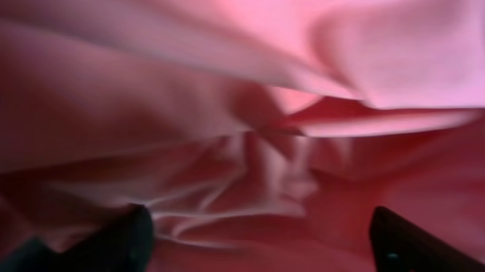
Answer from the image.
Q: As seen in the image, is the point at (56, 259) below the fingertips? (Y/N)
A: Y
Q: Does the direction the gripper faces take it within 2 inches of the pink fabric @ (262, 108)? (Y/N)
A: Y
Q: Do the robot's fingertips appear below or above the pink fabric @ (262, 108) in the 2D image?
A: below
